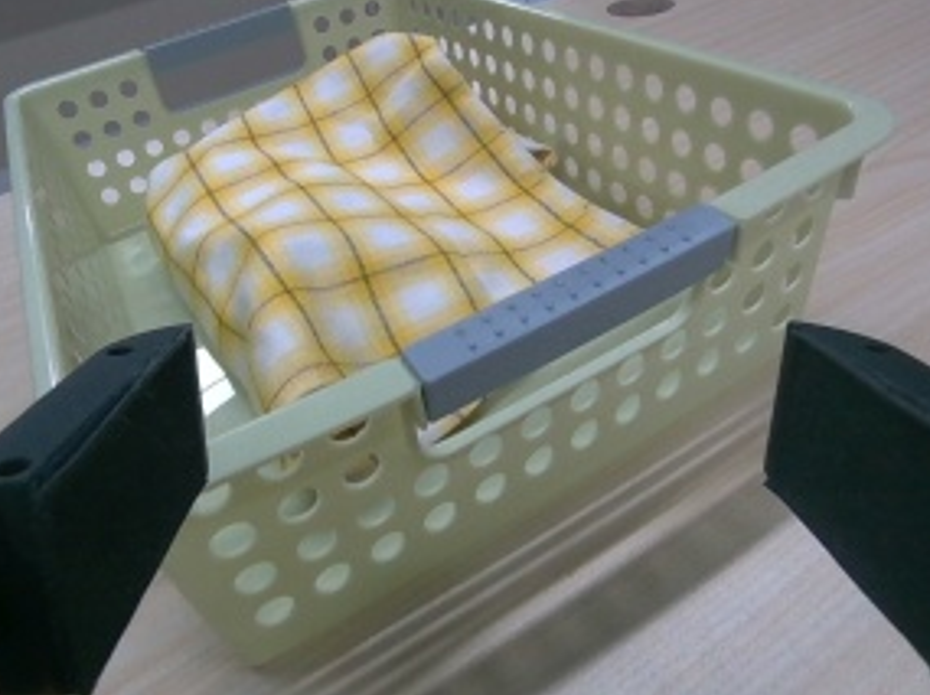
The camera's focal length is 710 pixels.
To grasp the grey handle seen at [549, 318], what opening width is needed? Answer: 1.4 centimeters
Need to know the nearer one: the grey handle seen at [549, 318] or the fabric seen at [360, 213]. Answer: the grey handle
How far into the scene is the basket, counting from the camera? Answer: 23.4 centimeters
